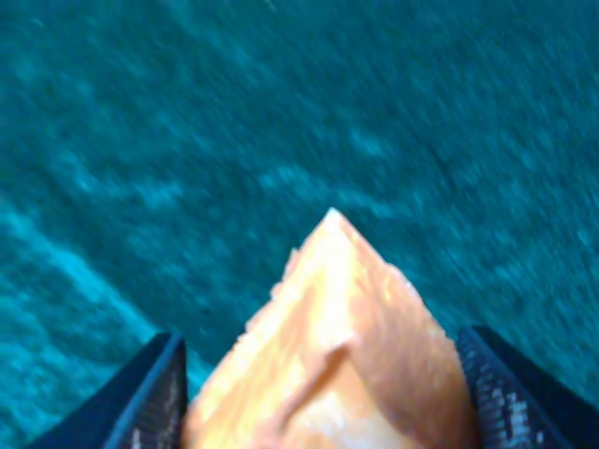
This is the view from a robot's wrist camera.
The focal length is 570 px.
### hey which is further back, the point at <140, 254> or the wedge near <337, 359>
The point at <140, 254> is the more distant one.

